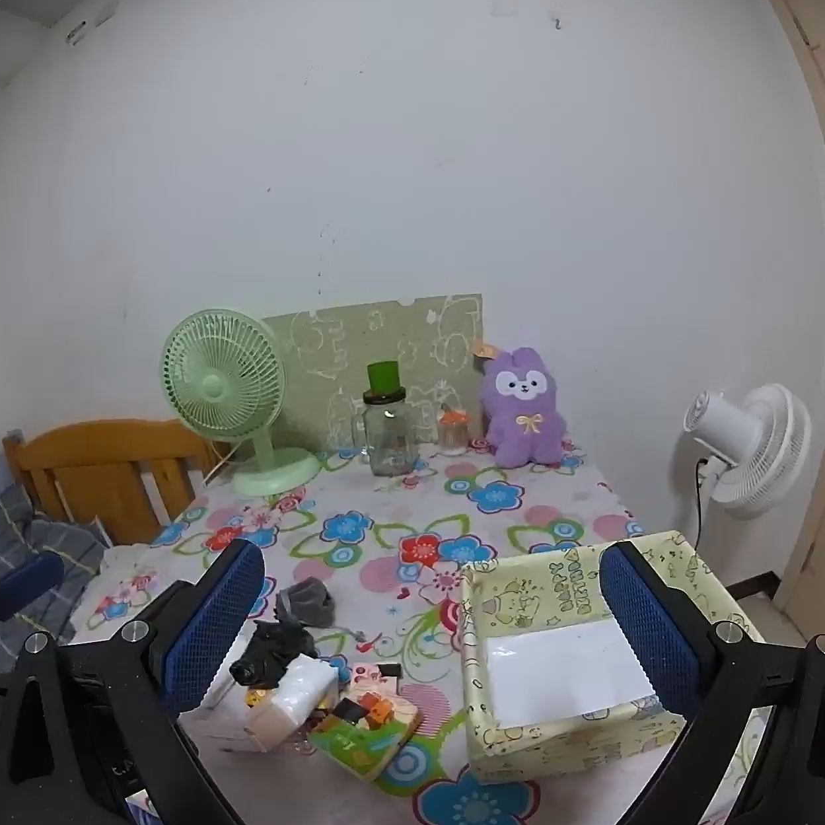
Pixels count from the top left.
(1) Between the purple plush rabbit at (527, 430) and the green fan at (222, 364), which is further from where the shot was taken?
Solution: That's the purple plush rabbit.
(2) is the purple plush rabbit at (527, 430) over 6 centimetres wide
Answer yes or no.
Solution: yes
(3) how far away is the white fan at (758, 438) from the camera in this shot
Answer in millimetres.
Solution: I'd estimate 606 millimetres.
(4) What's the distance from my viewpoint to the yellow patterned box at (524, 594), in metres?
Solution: Maybe 0.314 metres.
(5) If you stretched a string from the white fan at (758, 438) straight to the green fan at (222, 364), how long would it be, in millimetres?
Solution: Best guess: 957 millimetres.
